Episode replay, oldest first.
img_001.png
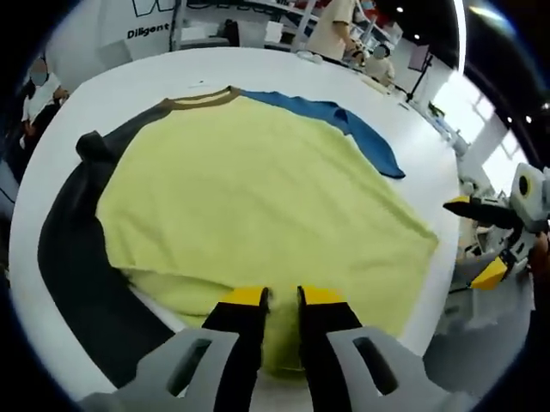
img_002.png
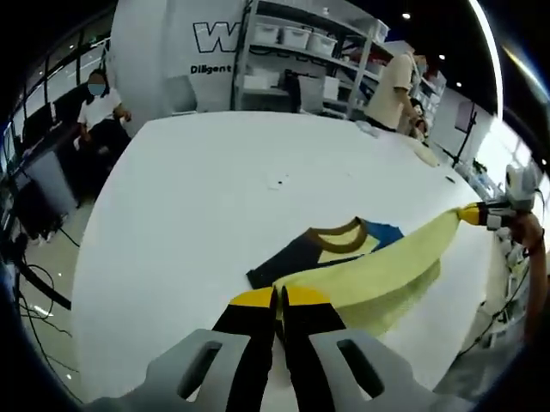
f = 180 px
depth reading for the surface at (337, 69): 87.0 inches
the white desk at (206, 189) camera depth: 14.7 inches
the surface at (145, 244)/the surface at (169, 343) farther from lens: the surface at (145, 244)
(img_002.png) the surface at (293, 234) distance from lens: 12.9 inches
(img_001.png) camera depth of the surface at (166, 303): 3.7 inches
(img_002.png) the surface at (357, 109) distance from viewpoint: 92.4 inches
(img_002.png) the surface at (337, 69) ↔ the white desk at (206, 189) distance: 119.1 inches
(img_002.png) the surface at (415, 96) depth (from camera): 85.5 inches
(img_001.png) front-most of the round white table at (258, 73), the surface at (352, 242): the surface at (352, 242)
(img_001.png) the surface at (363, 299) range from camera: 5.4 inches
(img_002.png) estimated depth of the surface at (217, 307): 8.3 inches
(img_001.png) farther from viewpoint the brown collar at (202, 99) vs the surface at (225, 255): the brown collar at (202, 99)
